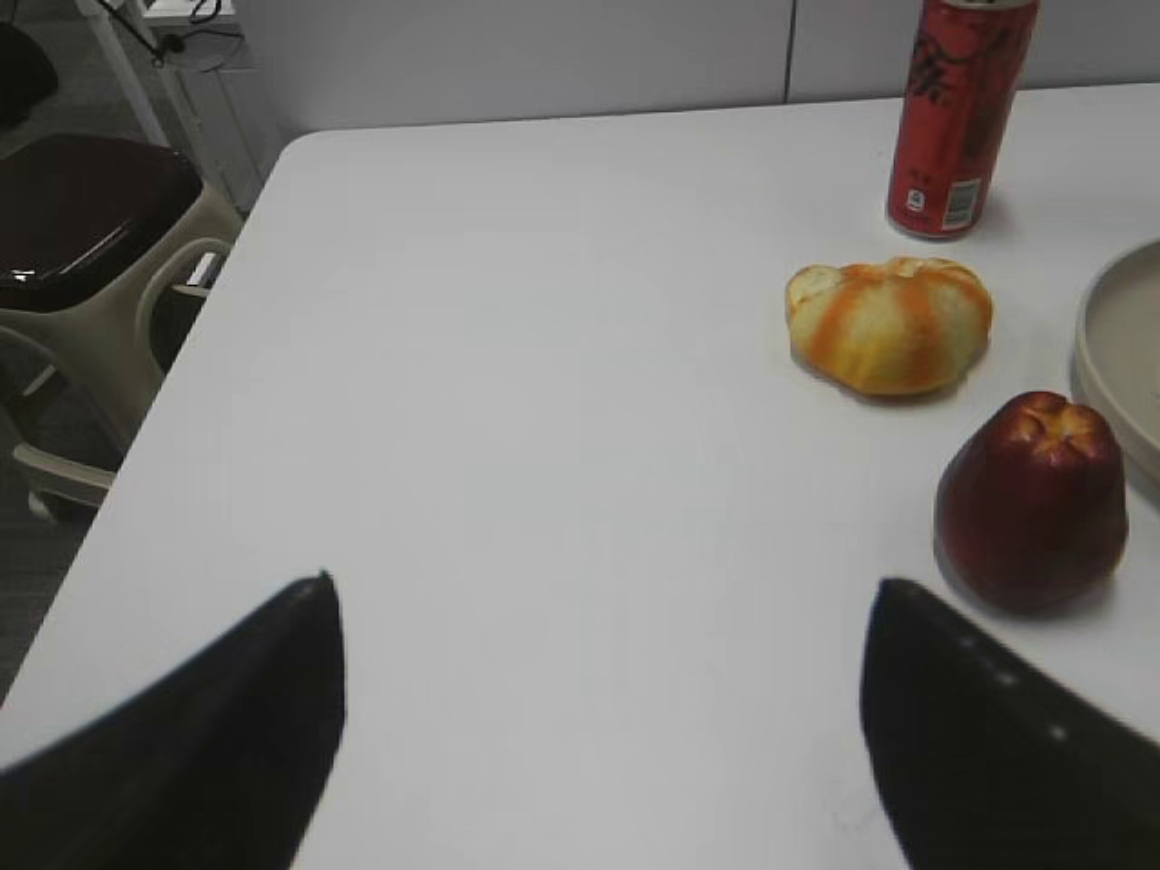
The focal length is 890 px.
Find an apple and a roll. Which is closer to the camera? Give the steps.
Apple: pixel (1030, 502), depth ≈ 32.9 cm
Roll: pixel (892, 325), depth ≈ 42.4 cm
Depths: 32.9 < 42.4
Closer to the camera: apple
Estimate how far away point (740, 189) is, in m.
0.581
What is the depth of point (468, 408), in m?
0.470
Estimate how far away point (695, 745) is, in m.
0.339
